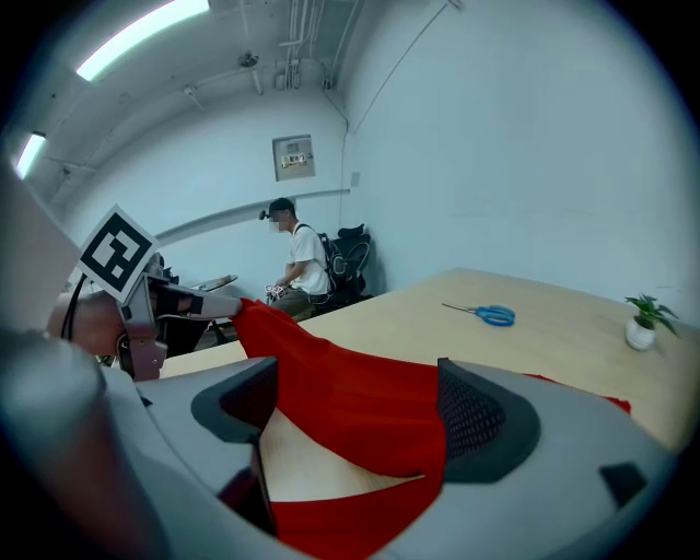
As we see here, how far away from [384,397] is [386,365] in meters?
0.048

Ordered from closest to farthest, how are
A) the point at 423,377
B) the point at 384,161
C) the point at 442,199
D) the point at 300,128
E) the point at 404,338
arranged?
the point at 423,377
the point at 404,338
the point at 442,199
the point at 384,161
the point at 300,128

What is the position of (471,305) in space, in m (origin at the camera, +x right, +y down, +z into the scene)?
(0.271, 0.058, 0.322)

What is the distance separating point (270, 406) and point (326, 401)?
12.6 cm

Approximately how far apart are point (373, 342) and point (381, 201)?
1.431 m

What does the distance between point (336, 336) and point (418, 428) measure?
212 mm

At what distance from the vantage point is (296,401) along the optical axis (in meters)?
0.169

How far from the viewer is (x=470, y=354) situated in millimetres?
198

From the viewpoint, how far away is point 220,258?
5.549 feet

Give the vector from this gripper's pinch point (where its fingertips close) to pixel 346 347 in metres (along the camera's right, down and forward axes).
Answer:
(-0.002, 0.062, 0.165)

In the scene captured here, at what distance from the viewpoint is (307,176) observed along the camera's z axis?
1.711 meters

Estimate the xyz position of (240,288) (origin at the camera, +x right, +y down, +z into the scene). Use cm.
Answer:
(-139.9, 10.5, 185.6)

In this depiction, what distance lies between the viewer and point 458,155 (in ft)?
1.947

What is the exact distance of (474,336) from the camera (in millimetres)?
233

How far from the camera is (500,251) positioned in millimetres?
548

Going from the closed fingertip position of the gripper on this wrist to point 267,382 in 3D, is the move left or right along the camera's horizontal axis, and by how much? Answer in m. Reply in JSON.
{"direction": "left", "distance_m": 0.034}

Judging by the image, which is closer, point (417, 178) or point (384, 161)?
point (417, 178)

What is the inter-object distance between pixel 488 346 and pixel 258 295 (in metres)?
2.241

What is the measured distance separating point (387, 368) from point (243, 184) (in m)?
2.185

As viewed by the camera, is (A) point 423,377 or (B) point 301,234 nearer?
(A) point 423,377

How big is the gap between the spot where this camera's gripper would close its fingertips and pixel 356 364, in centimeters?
12.9

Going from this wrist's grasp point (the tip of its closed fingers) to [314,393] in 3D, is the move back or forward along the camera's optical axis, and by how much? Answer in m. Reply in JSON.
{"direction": "forward", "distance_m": 0.072}

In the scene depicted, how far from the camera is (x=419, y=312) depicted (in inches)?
13.47

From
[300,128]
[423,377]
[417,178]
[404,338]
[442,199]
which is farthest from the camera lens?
[300,128]

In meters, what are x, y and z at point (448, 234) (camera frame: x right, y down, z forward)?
(0.531, -0.247, 0.811)

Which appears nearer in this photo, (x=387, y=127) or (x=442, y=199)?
(x=442, y=199)

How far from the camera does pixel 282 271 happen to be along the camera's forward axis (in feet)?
6.452
